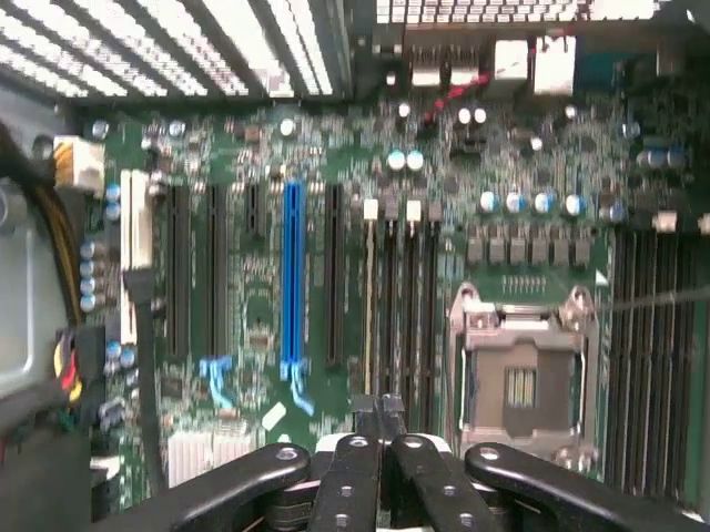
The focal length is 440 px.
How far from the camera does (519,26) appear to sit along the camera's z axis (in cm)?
18.2

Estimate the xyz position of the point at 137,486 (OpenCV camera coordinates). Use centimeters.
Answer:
(-11.9, 11.8, 23.8)

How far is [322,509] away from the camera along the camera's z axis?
0.252 feet

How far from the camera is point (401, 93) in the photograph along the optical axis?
0.220m

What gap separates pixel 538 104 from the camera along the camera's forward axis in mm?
205

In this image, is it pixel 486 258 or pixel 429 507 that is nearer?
pixel 429 507

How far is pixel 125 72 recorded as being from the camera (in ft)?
0.623

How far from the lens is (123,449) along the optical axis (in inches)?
9.35

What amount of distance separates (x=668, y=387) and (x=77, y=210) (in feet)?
1.035

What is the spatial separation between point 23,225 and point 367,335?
6.82 inches

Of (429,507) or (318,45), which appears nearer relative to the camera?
(429,507)

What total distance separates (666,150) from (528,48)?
0.298 ft

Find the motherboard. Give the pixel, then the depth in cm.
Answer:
(333,277), 22.0 cm

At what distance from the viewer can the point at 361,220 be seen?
22.4cm

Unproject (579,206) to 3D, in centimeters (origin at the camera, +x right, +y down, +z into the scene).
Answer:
(10.9, -3.1, 21.0)

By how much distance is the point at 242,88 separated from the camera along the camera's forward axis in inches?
8.16

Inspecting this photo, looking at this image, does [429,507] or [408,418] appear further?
[408,418]

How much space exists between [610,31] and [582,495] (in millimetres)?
191
